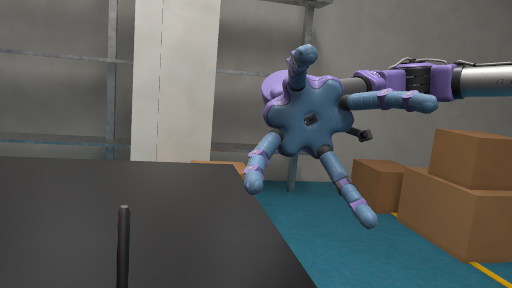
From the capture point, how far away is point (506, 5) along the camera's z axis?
5.123 m

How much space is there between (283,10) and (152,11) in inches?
88.61

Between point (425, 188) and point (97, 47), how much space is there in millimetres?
3641

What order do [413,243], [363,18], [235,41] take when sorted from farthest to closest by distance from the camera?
1. [363,18]
2. [235,41]
3. [413,243]

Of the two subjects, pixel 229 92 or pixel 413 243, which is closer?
pixel 413 243

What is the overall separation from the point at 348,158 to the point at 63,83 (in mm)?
3574

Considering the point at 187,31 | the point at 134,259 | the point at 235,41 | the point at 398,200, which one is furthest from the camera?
the point at 235,41

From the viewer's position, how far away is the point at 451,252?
3.025 metres

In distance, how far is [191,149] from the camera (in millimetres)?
3775

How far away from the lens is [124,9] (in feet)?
13.403

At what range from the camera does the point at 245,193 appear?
118.4cm

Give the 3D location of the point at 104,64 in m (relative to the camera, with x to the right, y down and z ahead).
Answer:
(-1.676, -0.880, 4.142)

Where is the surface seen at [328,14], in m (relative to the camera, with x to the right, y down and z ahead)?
(0.890, -1.590, 4.597)

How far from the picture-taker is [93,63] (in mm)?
4116

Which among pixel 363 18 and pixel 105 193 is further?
pixel 363 18

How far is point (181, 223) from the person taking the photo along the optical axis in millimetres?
902

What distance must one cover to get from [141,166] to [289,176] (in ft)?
10.054

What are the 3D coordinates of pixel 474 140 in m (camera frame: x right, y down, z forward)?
(1.716, -0.027, 2.940)

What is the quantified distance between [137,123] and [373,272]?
1985 mm

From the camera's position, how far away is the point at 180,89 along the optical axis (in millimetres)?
3643

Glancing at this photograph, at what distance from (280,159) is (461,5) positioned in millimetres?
3166

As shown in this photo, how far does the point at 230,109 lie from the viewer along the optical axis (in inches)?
178.95
